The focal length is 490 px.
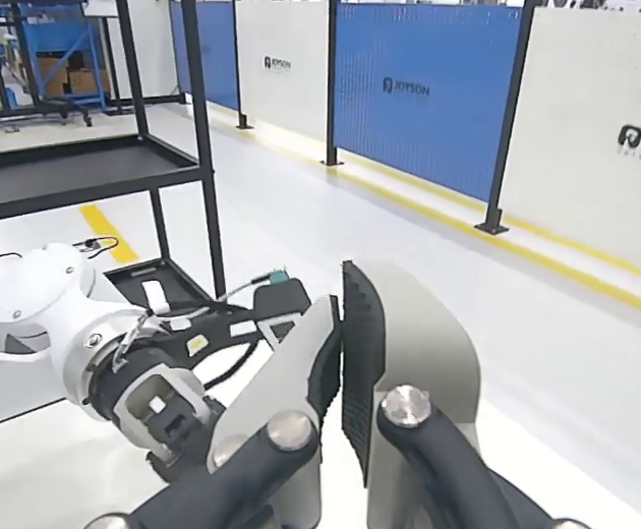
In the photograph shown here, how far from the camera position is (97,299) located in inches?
14.50

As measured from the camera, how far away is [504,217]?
206.4 cm

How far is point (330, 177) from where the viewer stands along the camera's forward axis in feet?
9.170

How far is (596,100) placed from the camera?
161.2 centimetres

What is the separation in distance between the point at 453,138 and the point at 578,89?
539 mm

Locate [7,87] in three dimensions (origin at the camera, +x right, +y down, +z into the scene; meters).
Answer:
(-1.802, -0.997, 2.878)

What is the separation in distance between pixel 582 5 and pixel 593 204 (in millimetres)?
702

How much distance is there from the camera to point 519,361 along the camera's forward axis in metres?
1.555

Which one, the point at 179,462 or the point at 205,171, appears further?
the point at 205,171

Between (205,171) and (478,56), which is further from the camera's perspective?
(478,56)

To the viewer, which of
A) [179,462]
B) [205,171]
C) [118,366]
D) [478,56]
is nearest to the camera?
[179,462]

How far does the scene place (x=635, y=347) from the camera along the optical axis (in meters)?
1.611

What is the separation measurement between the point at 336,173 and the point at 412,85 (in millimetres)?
760

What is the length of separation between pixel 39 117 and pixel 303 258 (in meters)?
2.042

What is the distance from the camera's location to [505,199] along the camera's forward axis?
197.1 cm

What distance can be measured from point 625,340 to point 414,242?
3.107 ft

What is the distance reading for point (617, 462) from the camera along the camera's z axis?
4.022ft

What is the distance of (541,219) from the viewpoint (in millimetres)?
1888

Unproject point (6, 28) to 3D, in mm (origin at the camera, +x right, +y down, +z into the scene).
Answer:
(-1733, -1280, 2738)

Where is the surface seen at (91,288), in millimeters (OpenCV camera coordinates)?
(-172, 20, 377)

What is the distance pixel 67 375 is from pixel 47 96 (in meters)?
3.179

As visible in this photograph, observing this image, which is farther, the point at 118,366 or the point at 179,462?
the point at 118,366

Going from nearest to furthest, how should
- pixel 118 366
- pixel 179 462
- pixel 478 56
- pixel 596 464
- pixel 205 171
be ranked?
pixel 179 462 → pixel 118 366 → pixel 205 171 → pixel 596 464 → pixel 478 56
